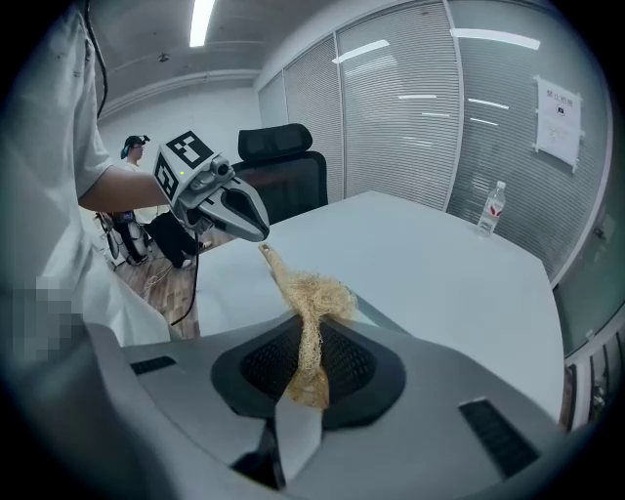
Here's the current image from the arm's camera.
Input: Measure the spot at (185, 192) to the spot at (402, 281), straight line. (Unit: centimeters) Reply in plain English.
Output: I get 41.4 cm.
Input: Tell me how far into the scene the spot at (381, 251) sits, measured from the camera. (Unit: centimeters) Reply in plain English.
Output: 38.0 cm from the camera.
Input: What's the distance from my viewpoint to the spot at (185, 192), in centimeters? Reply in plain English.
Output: The spot at (185, 192) sits about 14.9 cm away.
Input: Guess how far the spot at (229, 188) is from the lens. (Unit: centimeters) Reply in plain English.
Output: It's 20.1 cm away.
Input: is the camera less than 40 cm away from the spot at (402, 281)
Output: Yep.
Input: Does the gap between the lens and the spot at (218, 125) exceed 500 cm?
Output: Nope.
